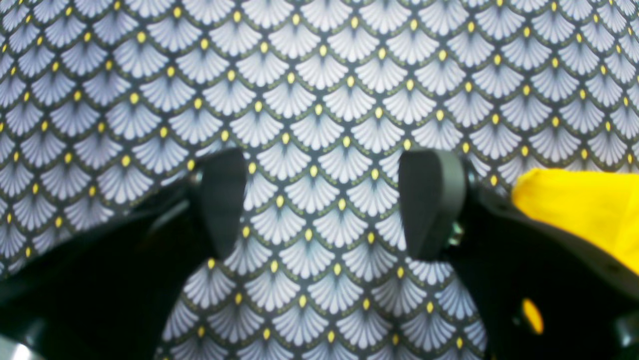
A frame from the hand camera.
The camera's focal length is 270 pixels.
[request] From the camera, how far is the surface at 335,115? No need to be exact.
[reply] 17 centimetres
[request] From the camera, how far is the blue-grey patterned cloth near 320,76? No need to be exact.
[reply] 17 centimetres
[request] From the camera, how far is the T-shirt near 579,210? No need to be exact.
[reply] 13 centimetres
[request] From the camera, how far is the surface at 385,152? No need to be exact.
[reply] 17 centimetres
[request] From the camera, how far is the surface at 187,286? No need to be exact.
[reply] 16 centimetres
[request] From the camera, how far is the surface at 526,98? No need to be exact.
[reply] 17 centimetres
